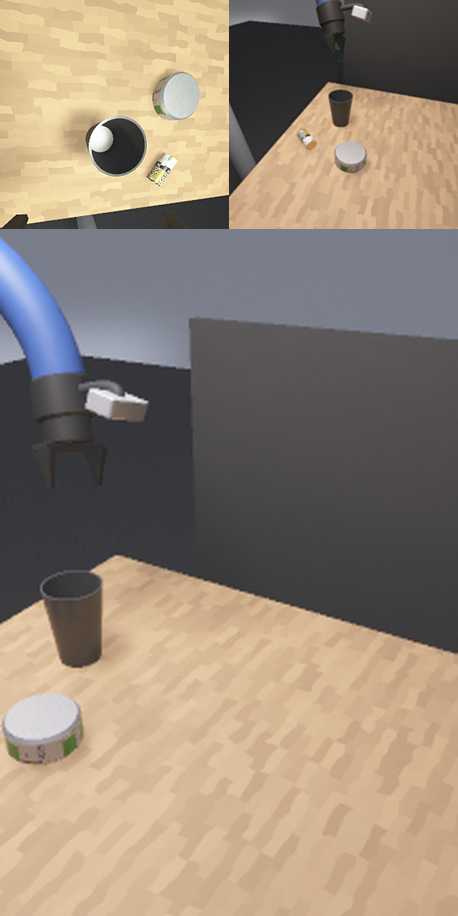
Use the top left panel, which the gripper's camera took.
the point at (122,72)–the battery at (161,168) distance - 19.4 cm
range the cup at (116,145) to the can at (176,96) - 13.8 cm
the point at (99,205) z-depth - 30.0 cm
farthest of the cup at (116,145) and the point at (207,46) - The point at (207,46)
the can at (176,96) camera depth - 32.1 cm
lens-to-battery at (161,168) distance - 31.3 cm
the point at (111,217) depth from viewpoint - 106.7 cm
